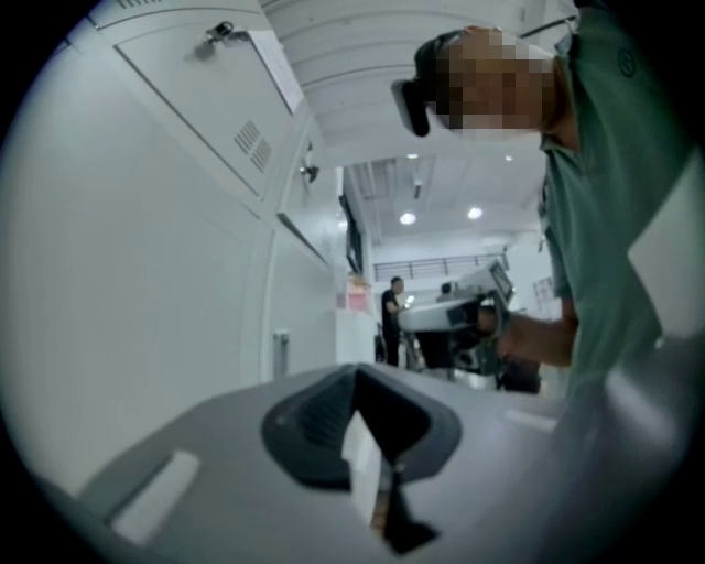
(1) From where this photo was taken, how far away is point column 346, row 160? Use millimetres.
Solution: 1222 mm
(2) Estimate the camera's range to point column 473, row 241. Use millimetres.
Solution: 5701 mm
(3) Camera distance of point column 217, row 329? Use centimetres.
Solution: 12 cm
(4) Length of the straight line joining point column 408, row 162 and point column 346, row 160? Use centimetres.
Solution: 351 cm
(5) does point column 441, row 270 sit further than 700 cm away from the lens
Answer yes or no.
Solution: no
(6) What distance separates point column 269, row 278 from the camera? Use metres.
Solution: 0.21 m
